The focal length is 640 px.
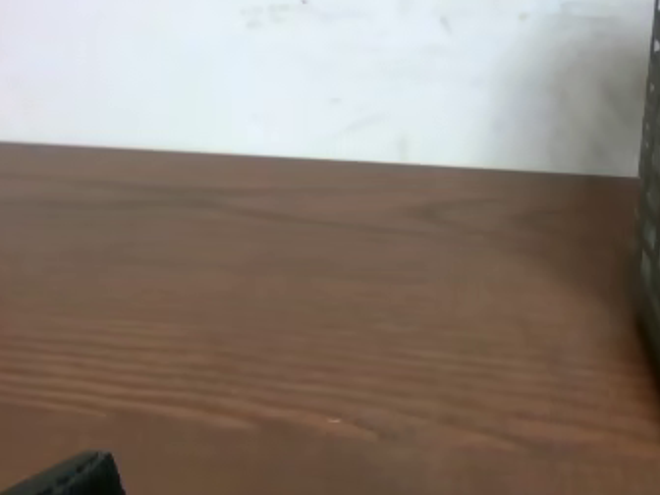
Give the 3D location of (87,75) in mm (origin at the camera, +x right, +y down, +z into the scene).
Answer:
(-226, -162, 647)

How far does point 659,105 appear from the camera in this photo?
33.2cm

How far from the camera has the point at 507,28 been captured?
54.4 centimetres

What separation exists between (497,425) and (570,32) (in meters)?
0.373

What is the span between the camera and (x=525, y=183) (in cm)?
57.9

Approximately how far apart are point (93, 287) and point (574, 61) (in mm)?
431

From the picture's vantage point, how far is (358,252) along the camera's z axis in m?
0.481

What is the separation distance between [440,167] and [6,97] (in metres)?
0.430

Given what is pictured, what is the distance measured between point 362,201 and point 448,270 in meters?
0.129

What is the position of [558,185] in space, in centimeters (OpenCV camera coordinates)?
(21.3, -5.8, 57.2)

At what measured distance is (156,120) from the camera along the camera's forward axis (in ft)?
2.159

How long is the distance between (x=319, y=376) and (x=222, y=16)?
1.213 ft

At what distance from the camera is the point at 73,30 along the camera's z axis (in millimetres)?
626

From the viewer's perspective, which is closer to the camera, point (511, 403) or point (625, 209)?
point (511, 403)

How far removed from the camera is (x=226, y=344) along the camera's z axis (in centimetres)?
39.5

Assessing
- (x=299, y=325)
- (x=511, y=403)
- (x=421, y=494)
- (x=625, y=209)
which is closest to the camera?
(x=421, y=494)

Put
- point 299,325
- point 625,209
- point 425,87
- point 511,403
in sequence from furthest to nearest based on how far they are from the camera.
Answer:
point 425,87, point 625,209, point 299,325, point 511,403

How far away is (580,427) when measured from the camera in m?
0.317

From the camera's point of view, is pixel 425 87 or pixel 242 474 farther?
pixel 425 87

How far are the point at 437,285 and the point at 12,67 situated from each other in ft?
1.560

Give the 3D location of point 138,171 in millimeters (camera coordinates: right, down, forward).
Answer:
(-174, -70, 625)

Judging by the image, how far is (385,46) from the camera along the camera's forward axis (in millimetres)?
574

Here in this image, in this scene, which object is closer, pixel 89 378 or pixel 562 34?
pixel 89 378
